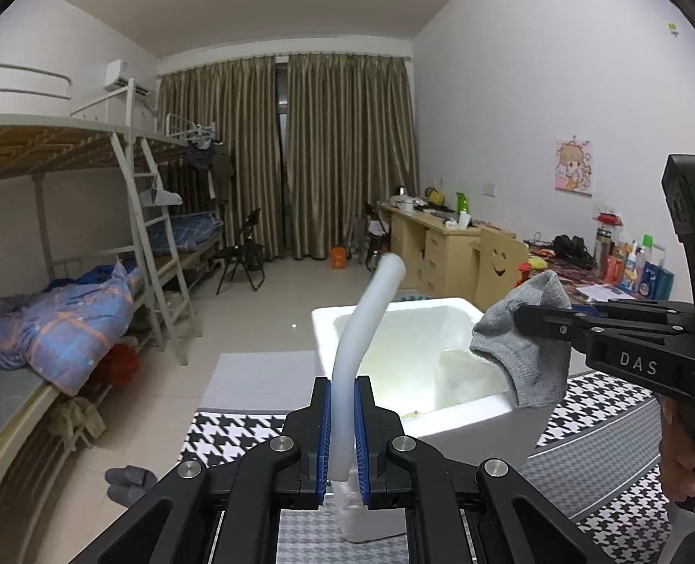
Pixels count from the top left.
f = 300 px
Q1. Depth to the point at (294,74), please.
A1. 3.08 meters

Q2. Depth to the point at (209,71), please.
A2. 2.88 meters

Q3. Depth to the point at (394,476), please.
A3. 0.06 meters

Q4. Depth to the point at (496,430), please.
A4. 0.17 meters

